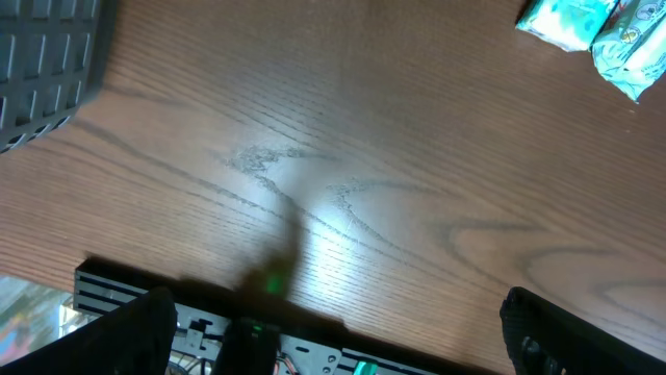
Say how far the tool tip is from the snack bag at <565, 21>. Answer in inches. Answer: 10.7
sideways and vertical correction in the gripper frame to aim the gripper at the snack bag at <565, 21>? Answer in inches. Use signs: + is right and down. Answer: 6.6, -2.9
